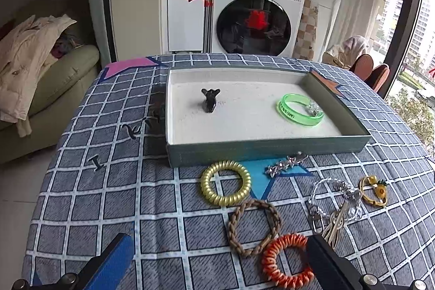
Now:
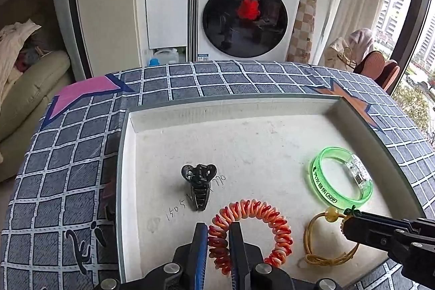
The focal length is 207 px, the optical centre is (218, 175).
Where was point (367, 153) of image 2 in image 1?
[325, 104]
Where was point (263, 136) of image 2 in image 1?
[250, 89]
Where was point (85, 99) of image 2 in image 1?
[132, 69]
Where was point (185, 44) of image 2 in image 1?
[200, 49]
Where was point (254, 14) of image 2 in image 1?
[262, 24]
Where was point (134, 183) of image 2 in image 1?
[171, 102]
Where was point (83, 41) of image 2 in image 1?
[113, 39]
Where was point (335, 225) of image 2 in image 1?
[293, 129]
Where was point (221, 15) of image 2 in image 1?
[233, 24]
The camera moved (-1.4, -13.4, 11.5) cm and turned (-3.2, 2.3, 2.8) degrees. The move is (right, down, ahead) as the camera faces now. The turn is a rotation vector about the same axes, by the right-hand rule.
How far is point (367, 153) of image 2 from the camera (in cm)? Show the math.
Same point in image 1: (325, 104)
Lens distortion: too large to triangulate
Estimated depth ≈ 22.0 cm
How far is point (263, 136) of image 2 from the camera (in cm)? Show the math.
Same point in image 1: (250, 89)
Lens distortion: too large to triangulate
Estimated depth ≈ 22.5 cm
